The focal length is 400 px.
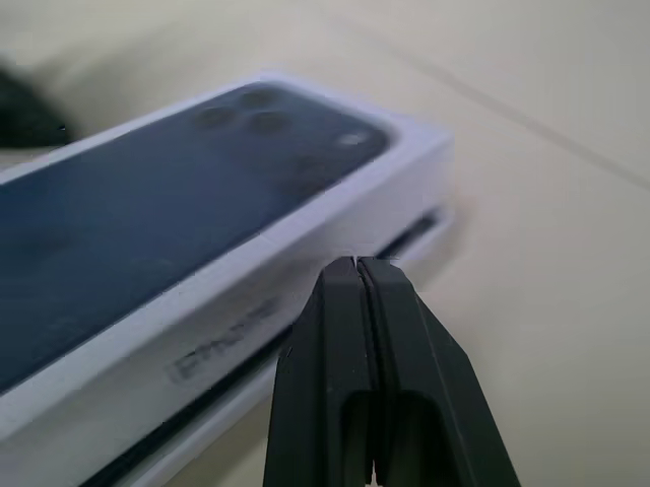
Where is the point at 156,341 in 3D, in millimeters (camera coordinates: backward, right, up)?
(-82, -33, -20)

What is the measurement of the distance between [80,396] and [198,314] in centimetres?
2.6

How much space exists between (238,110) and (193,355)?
9.8 centimetres

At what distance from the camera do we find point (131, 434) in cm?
8.9

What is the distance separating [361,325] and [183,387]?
0.05m

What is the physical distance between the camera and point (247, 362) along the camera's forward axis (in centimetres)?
10.5

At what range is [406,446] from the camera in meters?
0.06

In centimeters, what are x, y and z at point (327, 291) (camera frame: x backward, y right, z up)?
(-7.3, 0.1, -0.9)

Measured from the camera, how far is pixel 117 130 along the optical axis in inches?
5.70

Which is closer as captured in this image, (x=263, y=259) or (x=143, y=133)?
(x=263, y=259)

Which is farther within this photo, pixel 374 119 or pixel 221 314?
pixel 374 119

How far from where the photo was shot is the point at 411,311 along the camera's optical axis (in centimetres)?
7.0

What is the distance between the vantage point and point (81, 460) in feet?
0.27

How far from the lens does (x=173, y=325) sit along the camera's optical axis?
0.08 metres

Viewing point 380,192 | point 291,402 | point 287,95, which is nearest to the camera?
point 291,402

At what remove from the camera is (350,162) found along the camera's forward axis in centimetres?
12.0

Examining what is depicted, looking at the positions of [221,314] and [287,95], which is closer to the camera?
[221,314]

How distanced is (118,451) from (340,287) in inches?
2.50

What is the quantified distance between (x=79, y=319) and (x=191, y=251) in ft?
0.09

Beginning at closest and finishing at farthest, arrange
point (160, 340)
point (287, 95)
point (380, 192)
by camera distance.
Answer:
1. point (160, 340)
2. point (380, 192)
3. point (287, 95)

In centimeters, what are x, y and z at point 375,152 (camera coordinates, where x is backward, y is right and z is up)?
(-12.4, 1.7, 2.8)

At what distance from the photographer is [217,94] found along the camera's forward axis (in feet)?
0.53

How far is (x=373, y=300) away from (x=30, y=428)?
0.07 m
